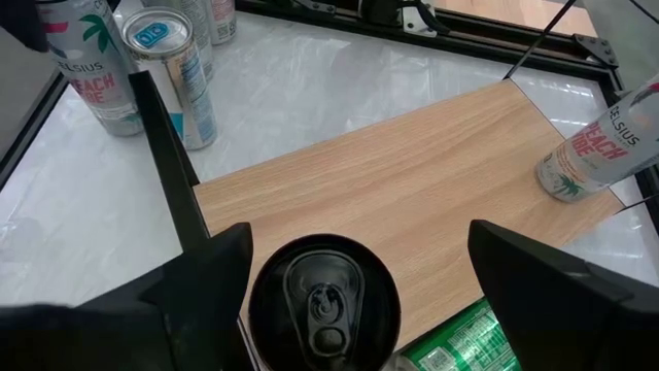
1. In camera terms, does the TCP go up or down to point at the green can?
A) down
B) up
A)
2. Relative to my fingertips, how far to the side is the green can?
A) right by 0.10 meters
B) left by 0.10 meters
A)
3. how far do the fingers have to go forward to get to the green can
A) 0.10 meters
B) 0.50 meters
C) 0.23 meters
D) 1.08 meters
A)
